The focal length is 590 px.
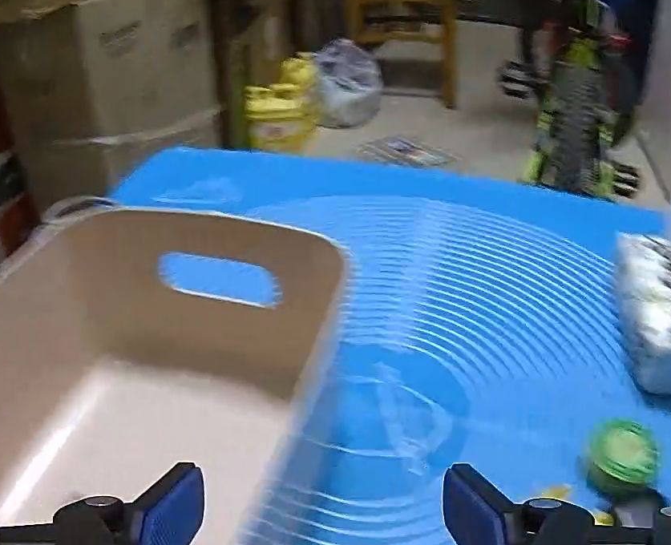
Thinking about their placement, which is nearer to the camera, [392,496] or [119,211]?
[392,496]

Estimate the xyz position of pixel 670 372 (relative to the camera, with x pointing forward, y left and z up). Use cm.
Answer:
(35.4, -22.5, -6.1)

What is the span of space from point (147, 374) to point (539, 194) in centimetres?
41.9

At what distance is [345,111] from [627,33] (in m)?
1.03

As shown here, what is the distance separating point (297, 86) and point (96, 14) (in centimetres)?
71.9

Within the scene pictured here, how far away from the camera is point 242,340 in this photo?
1.239 ft

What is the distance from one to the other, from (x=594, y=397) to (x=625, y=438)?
0.05 metres

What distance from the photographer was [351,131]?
177.1 centimetres

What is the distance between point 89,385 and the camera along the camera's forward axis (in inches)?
15.12

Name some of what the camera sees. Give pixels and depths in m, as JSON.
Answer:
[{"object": "bin", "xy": [81, 369], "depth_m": 0.383}, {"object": "mat", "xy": [498, 337], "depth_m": 0.422}, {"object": "bicycle", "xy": [578, 97], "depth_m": 0.794}, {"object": "green round toy", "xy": [622, 450], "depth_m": 0.315}]

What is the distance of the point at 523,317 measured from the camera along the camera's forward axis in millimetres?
439

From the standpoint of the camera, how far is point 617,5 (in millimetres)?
1774

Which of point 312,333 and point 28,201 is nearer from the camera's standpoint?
point 312,333

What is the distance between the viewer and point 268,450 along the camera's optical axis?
1.129 ft

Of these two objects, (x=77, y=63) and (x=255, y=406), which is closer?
(x=255, y=406)

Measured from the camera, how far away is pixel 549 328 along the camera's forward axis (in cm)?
42.9

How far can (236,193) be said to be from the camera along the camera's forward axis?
1.974 ft

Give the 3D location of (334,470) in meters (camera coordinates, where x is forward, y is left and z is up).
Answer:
(0.336, 0.000, -0.115)
